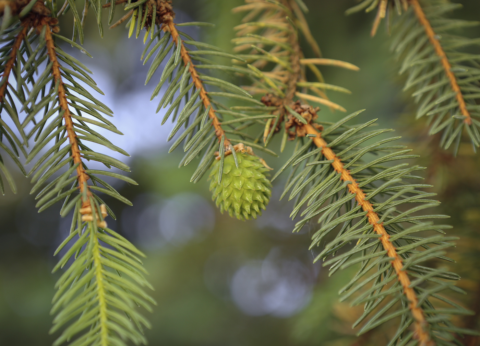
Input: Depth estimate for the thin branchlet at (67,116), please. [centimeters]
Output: Roughly 11.1 centimeters
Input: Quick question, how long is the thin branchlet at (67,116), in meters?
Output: Roughly 0.062 meters
